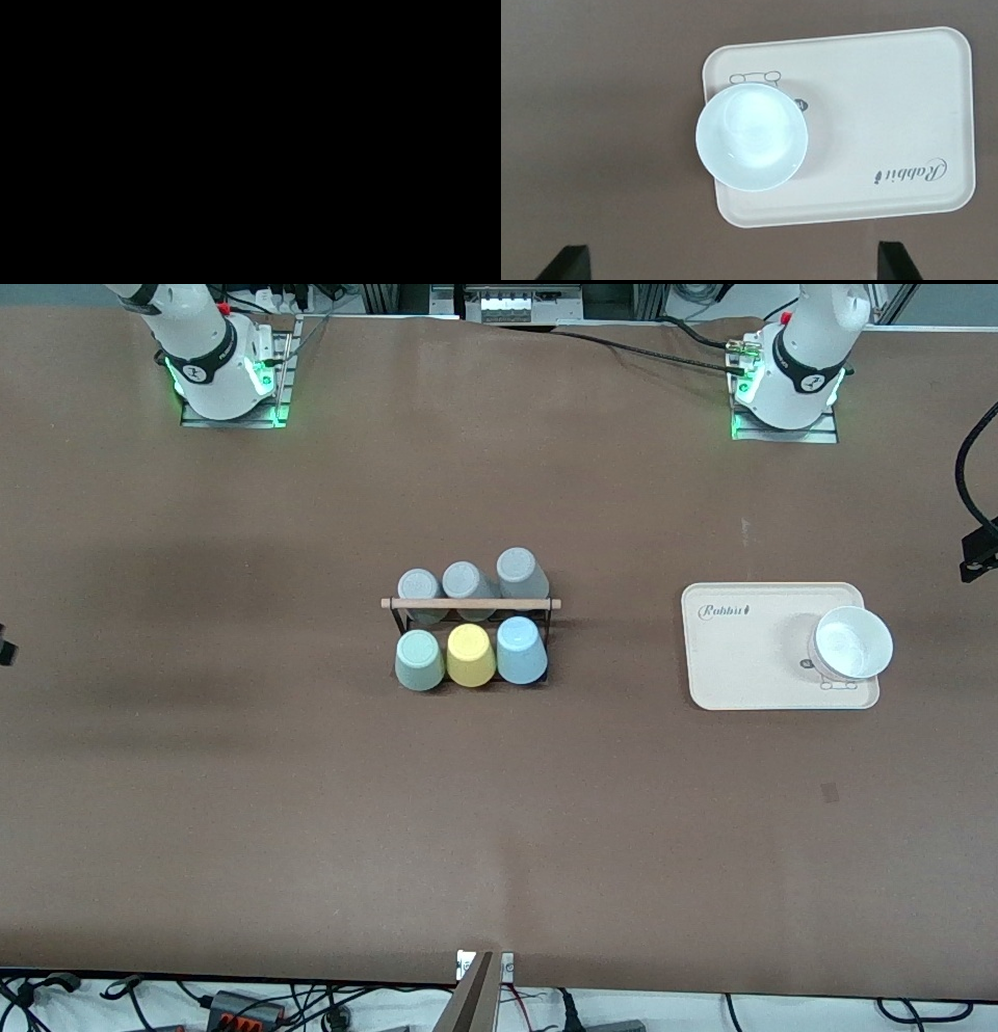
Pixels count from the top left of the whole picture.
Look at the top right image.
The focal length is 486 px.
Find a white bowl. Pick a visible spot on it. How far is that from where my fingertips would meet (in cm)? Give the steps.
Where the fingertips would meet: pixel (736, 252), depth ≈ 16.4 cm
White bowl: pixel (751, 136), depth ≈ 55.3 cm
Ahead = object depth - fingertip depth = 55.3 - 16.4 = 38.9 cm
Right of the fingertips ≈ -0.8 cm
Down from the fingertips ≈ 1.5 cm
Total distance = √(ahead² + right² + down²) = √(38.9² + (-0.8)² + 1.5²) = 38.9 cm
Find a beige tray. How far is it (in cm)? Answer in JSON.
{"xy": [913, 89], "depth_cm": 55.5}
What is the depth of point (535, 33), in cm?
55.9
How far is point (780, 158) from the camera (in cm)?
54.6
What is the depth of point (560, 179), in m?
0.58
